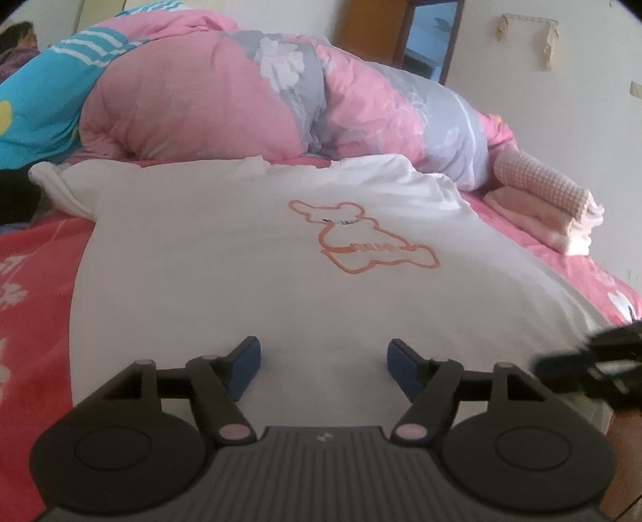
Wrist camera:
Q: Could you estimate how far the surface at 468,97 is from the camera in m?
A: About 1.624 metres from the camera.
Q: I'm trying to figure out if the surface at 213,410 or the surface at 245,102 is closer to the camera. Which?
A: The surface at 213,410 is nearer the lens.
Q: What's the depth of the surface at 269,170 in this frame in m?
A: Close to 0.430 metres.
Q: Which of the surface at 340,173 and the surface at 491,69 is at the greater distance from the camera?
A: That's the surface at 491,69.
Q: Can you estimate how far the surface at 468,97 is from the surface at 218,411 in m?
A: ~2.245 metres
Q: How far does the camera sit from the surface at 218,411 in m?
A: Depth: 0.065 metres.
